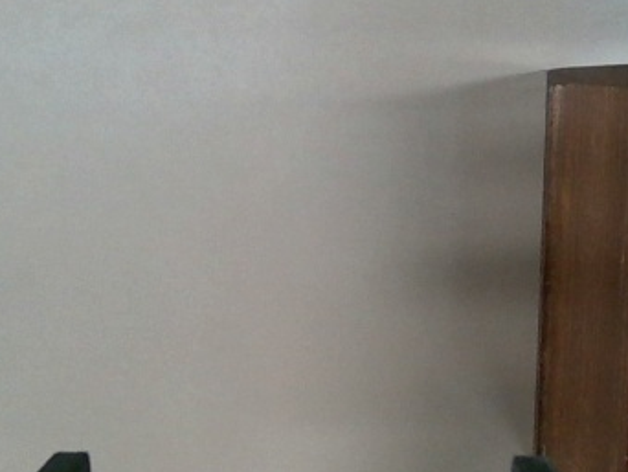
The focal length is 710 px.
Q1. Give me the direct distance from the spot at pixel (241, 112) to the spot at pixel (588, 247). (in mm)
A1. 290 mm

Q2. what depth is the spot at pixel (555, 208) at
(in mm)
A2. 544 mm

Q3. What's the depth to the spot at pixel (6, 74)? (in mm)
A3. 590 mm

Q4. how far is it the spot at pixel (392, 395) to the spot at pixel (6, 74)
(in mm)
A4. 422 mm

